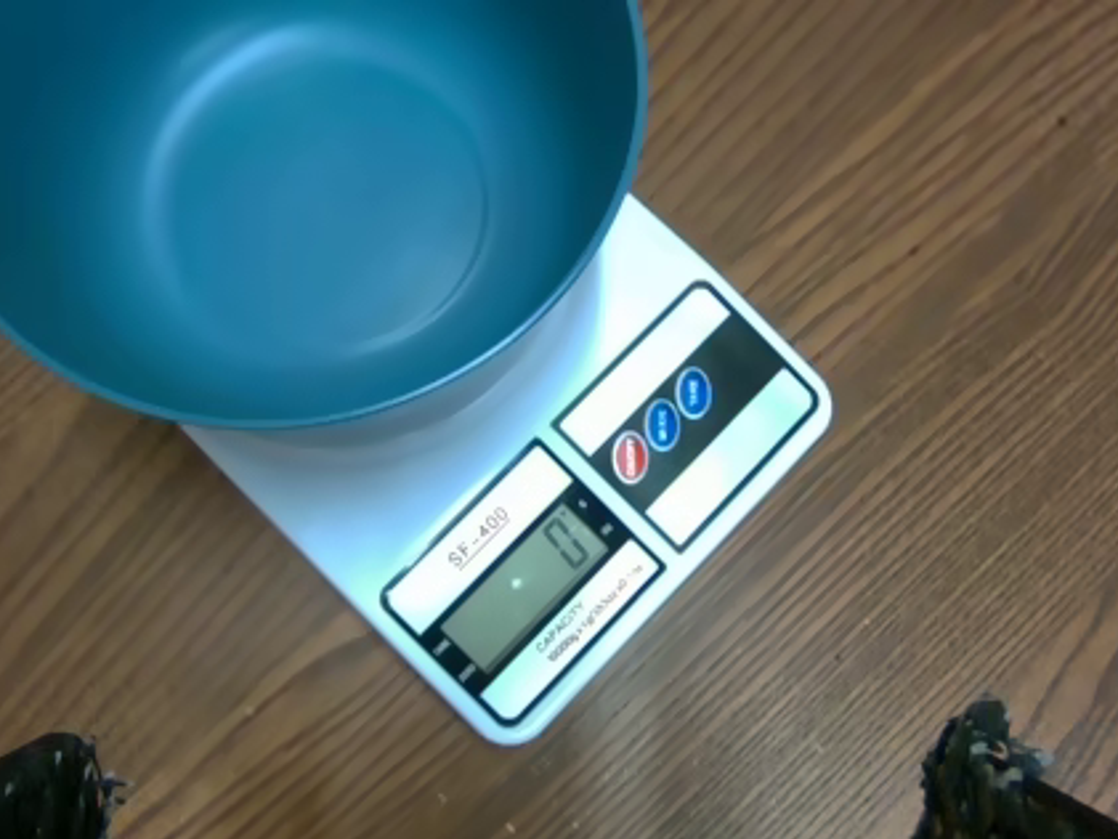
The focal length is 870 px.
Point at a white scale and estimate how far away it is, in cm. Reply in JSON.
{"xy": [505, 527], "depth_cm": 25.7}
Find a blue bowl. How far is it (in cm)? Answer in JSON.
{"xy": [269, 197], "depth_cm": 25.6}
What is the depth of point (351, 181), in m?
0.259
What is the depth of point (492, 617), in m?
0.254
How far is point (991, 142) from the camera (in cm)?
30.5
